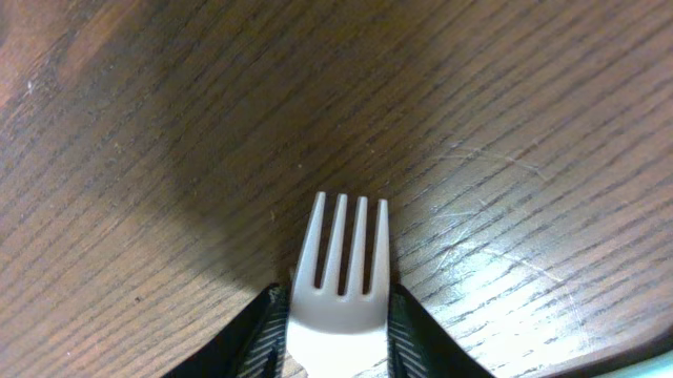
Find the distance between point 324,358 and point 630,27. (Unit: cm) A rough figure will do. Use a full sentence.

Going straight from point 324,358 to point 630,27 covers 10 cm.

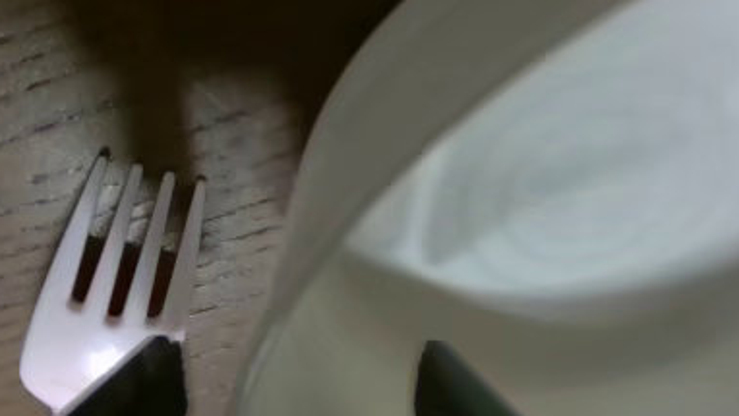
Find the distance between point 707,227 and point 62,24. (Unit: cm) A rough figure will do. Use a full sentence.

Going straight from point 707,227 to point 62,24 covers 11 cm.

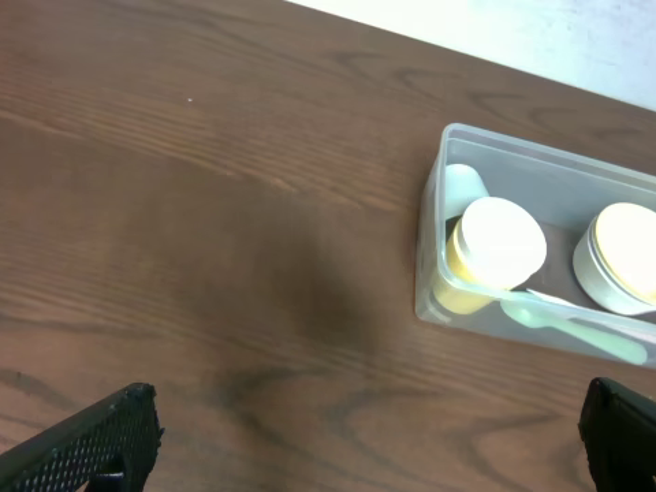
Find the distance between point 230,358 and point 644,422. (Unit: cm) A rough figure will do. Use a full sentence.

Going straight from point 230,358 to point 644,422 covers 34 cm.

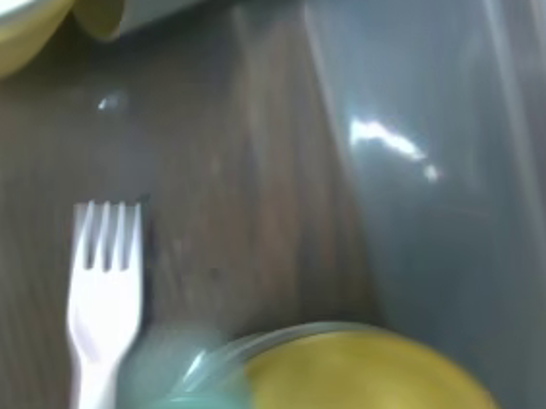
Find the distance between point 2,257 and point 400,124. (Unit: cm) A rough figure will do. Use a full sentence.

Going straight from point 2,257 to point 400,124 covers 16 cm.

